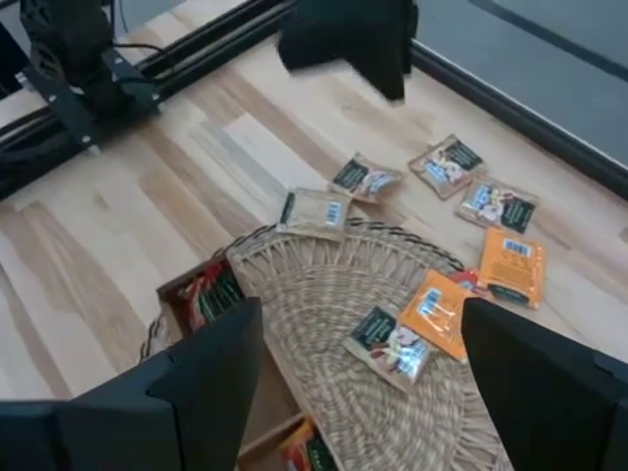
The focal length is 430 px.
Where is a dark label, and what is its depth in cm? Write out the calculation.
Location: (370, 334)
Opposite edges: (363, 345), (388, 314)
Span in the image = sqrt((388 - 363)**2 + (345 - 314)**2) = 40 px
Physical span ~ 3.9 cm
Distance = focal length * physical span / span in the image = 430 * 3.9 / 40 = 41.9 cm
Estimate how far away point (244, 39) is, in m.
0.637
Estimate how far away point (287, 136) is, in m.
0.555
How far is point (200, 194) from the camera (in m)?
0.519
